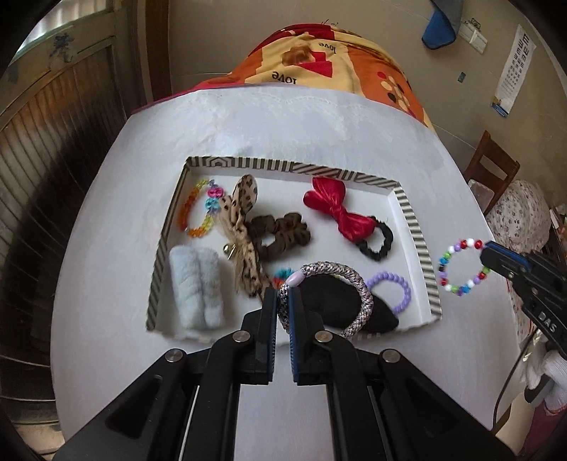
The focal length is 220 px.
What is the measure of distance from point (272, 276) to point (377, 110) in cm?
39.7

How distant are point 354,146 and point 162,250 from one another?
339 mm

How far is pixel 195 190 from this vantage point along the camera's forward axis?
0.267 meters

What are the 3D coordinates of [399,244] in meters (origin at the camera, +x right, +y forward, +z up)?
(0.174, 0.293, -0.011)

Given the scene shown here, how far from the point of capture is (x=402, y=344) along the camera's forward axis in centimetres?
21.8

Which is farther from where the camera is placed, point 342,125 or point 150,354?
point 342,125

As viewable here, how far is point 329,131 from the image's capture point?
34.2 cm

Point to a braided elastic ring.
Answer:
(328,296)

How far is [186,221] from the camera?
0.248m

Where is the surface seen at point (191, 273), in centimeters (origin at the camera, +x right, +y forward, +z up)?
(-8.1, 18.0, -3.2)

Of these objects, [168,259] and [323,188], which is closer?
[168,259]

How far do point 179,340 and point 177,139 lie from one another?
298 mm

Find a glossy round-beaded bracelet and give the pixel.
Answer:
[461, 266]

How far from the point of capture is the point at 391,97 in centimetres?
39.9

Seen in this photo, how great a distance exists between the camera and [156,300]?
17.9 cm

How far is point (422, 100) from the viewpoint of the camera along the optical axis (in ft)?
1.859

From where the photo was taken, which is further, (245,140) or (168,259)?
(245,140)

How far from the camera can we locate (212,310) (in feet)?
0.587

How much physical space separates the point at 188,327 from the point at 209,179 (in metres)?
0.201
